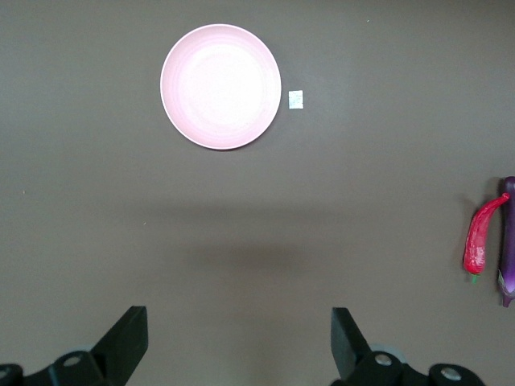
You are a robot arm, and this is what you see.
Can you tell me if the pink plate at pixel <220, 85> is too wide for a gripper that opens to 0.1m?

yes

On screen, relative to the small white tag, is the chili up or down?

down

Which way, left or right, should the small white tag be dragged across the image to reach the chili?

right

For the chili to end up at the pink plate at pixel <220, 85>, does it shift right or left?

left

